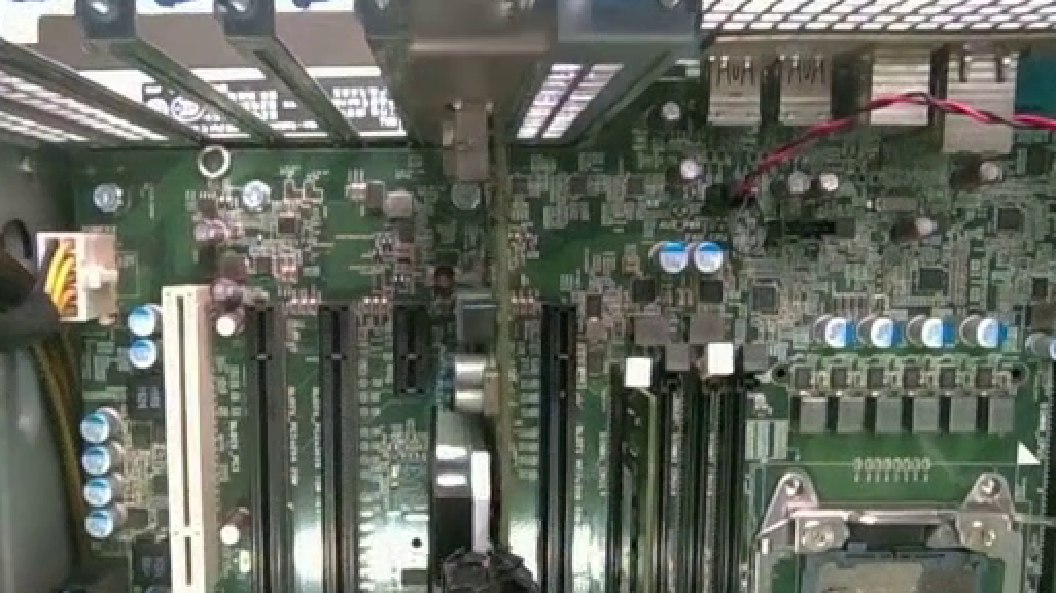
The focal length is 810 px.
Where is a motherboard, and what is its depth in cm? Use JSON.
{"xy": [764, 406], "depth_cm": 22.6}
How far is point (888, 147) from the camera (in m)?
0.22
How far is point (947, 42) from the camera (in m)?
0.18
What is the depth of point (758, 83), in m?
0.20
